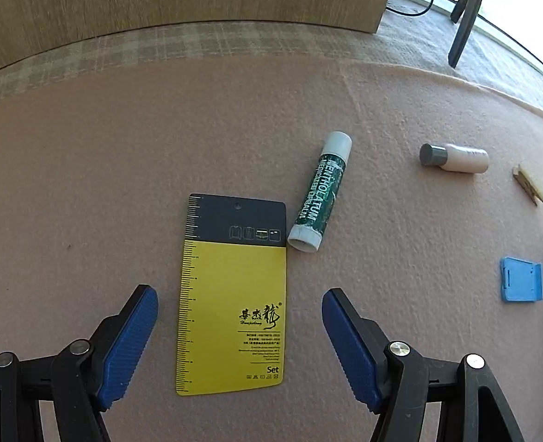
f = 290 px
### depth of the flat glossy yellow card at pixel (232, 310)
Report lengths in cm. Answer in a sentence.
Measured from the camera, the flat glossy yellow card at pixel (232, 310) is 12.8 cm away.

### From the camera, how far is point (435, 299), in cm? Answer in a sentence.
Point (435, 299) sits 15.3 cm from the camera.

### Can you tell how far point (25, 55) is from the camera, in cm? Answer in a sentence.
Point (25, 55) appears at a camera distance of 14.2 cm.

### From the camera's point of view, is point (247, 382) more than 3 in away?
Yes.

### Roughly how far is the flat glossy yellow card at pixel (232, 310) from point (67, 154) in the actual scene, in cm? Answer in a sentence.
A string stretched from the flat glossy yellow card at pixel (232, 310) to point (67, 154) would measure 13.0 cm.

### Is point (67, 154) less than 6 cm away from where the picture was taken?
No.

